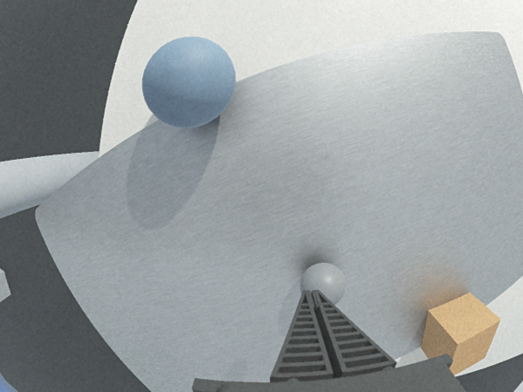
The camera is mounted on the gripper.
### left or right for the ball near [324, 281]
right

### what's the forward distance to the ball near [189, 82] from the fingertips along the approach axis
1.2 cm

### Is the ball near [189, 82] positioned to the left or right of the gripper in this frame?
left

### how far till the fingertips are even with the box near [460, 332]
2.3 cm

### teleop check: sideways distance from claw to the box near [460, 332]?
17.7 cm to the right

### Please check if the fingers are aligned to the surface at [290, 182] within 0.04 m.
no

